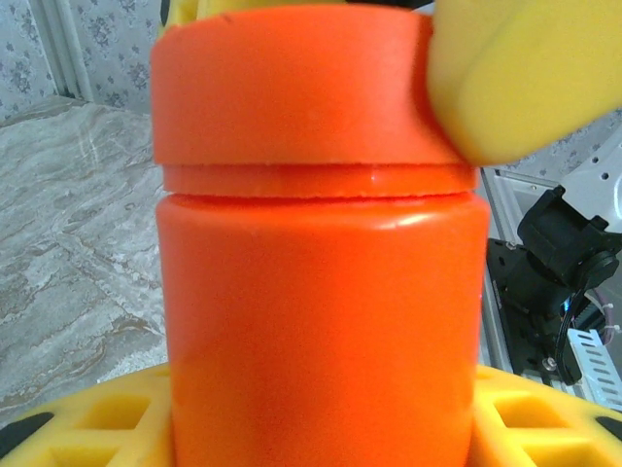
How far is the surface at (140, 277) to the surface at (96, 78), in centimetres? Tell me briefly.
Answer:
From the surface at (140, 277) to the surface at (96, 78) it is 50.7 centimetres.
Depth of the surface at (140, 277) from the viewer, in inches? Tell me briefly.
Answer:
Looking through the camera, the surface at (140, 277) is about 15.9 inches away.
